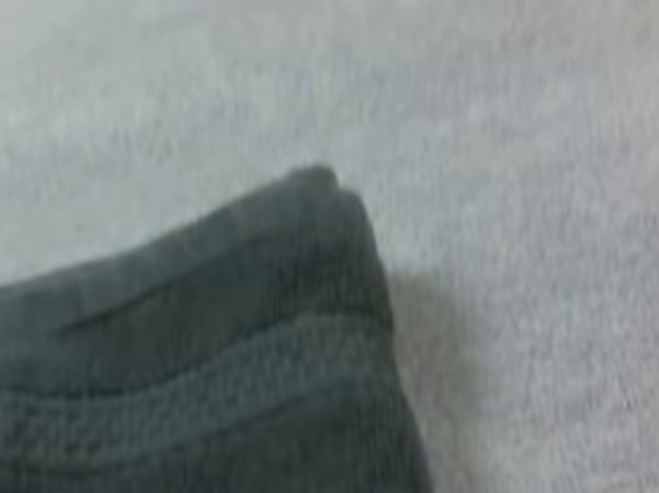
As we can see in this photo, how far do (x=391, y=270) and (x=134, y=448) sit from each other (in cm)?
9.3

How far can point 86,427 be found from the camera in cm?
33.0

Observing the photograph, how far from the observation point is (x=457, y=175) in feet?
1.306

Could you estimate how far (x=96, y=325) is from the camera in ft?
1.140

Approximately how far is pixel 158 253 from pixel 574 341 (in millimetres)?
104

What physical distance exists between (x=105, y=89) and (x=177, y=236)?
12.0 centimetres

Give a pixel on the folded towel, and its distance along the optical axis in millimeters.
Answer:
[153,456], 321 millimeters

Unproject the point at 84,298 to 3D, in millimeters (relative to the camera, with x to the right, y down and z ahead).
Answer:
(-60, 13, 353)

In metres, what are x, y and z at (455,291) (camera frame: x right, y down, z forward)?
(0.032, 0.012, 0.372)

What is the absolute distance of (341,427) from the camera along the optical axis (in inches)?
12.37

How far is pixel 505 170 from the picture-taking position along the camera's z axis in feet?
1.295

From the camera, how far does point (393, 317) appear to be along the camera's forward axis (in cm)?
34.4

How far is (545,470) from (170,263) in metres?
0.102

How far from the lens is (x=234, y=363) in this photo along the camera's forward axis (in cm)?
33.2

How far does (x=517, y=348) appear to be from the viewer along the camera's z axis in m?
0.355

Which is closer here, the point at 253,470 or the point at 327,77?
the point at 253,470
